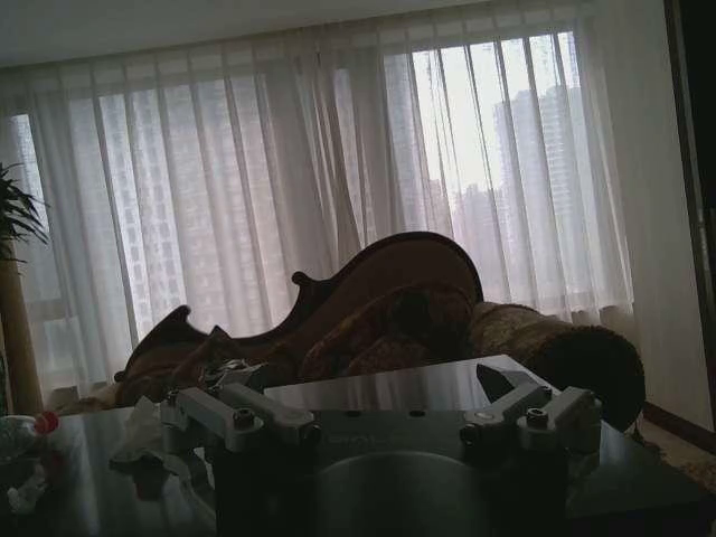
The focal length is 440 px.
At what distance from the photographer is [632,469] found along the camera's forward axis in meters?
0.36

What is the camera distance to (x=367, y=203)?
8.413 ft

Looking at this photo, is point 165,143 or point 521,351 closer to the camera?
point 521,351

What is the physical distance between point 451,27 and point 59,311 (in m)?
2.85

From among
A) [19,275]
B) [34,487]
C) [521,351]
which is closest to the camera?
[34,487]

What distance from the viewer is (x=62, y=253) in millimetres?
2540

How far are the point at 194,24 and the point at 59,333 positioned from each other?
6.260ft

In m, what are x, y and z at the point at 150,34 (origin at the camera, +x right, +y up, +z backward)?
(-1.029, 1.206, -2.205)

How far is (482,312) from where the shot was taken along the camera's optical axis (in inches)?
66.00

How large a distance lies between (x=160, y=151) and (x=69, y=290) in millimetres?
975

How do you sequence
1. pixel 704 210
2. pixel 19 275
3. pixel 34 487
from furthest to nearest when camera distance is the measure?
1. pixel 19 275
2. pixel 704 210
3. pixel 34 487

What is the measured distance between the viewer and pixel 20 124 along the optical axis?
8.282 ft

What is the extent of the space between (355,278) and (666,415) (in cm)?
155.1

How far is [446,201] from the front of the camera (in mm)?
2567

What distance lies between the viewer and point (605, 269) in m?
2.60

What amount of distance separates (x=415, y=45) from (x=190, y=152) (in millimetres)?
1455

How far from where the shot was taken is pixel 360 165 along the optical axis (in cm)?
255.4

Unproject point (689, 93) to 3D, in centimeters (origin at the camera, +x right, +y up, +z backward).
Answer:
(121.0, 63.7, -155.4)

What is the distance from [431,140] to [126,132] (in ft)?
5.81

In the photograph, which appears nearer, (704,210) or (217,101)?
(704,210)

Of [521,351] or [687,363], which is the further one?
[687,363]

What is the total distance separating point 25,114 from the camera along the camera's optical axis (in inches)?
99.16

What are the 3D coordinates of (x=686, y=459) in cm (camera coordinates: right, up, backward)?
(132.6, -75.0, -171.9)
